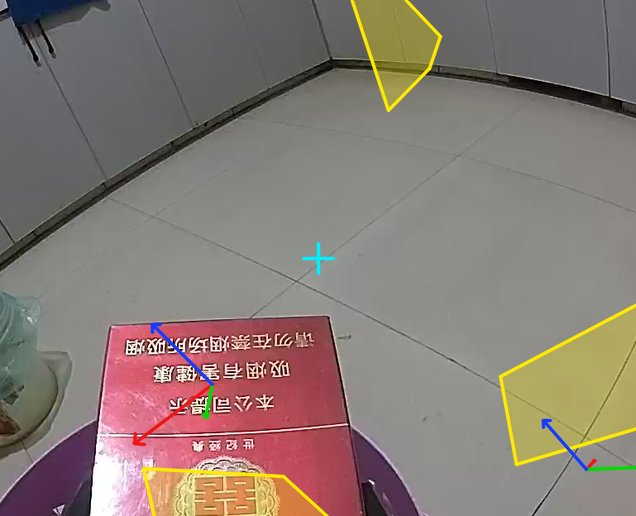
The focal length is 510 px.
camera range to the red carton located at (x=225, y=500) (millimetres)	91
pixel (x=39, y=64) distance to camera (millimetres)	1299
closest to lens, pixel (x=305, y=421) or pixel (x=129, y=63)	pixel (x=305, y=421)
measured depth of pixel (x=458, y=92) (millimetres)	1646
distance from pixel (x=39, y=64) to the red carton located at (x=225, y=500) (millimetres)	1584
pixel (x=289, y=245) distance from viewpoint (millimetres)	1090
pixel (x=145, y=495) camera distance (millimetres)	88
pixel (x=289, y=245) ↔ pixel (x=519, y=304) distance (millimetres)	495
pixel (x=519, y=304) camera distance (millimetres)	822
